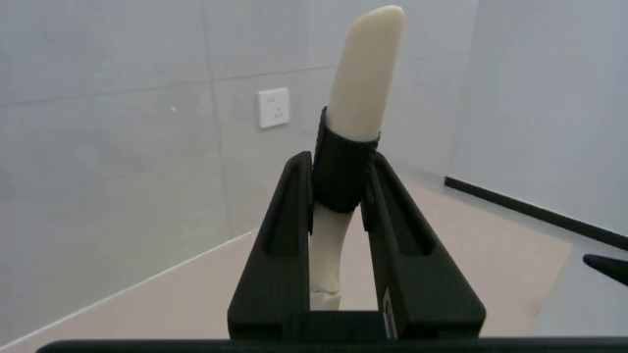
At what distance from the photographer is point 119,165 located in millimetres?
576

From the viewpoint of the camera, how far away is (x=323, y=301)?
0.126 meters

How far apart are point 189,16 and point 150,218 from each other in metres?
0.396

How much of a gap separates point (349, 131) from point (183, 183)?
64.6 cm

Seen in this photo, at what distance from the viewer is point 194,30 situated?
0.594 m

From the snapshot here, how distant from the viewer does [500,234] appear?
894 millimetres

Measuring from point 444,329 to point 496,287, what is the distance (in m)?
0.782

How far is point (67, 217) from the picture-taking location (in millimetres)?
541

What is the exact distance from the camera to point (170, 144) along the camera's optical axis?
2.069 feet

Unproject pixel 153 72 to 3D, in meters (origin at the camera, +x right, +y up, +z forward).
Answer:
(-0.283, 0.197, 0.568)

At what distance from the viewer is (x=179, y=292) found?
2.149 feet

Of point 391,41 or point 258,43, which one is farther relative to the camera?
point 258,43

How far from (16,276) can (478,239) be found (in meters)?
0.995

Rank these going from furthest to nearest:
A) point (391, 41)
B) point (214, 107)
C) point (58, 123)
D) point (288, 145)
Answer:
1. point (288, 145)
2. point (214, 107)
3. point (58, 123)
4. point (391, 41)

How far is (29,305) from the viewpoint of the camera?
544mm

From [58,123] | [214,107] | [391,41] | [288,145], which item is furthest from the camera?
[288,145]

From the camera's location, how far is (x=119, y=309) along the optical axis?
61.2 centimetres

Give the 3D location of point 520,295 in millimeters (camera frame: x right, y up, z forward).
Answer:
(455, -247, 694)

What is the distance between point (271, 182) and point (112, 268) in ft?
1.323

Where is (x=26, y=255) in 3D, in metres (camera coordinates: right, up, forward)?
(-0.465, -0.118, 0.518)

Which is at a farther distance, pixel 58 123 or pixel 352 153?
pixel 58 123

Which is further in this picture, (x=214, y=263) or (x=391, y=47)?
(x=214, y=263)

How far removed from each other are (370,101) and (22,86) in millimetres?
572
